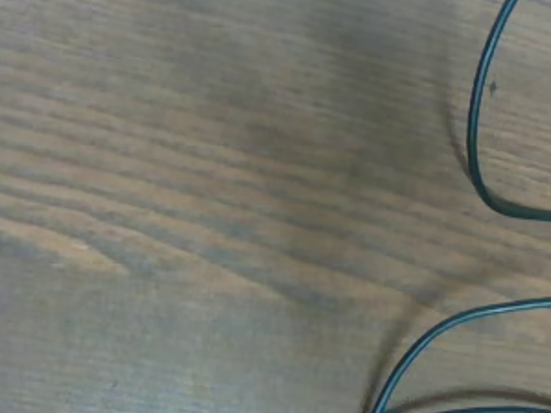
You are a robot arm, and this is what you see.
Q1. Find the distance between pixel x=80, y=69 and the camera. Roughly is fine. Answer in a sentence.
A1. In this image, the depth of pixel x=80, y=69 is roughly 32 cm.

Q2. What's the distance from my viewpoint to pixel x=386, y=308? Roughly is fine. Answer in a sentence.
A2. The estimated depth of pixel x=386, y=308 from the camera is 29 cm.

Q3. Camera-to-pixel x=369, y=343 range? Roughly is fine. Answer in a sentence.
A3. The camera is separated from pixel x=369, y=343 by 28 cm.

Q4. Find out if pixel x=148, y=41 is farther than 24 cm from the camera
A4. Yep.

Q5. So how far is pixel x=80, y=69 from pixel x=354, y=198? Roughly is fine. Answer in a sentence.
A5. Pixel x=80, y=69 and pixel x=354, y=198 are 15 cm apart.

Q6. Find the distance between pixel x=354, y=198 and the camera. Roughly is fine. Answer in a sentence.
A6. The camera is separated from pixel x=354, y=198 by 30 cm.

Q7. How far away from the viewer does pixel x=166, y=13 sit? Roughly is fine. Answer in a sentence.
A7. Relative to the camera, pixel x=166, y=13 sits at a depth of 33 cm.

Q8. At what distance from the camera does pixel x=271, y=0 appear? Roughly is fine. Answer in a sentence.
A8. The distance between the lens and pixel x=271, y=0 is 33 cm.

